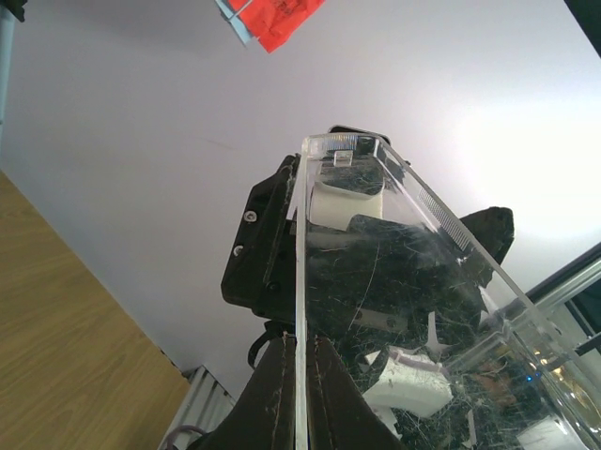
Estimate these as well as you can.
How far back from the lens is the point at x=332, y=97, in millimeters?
Around 638 millimeters
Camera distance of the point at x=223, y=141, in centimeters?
Around 65.4 centimeters
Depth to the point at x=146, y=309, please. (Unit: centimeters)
Around 70.0 centimeters
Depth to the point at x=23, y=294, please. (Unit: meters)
Around 0.488 meters
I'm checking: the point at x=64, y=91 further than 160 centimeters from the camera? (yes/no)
No
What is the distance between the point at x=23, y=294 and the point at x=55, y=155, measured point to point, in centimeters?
Around 28.6 centimeters
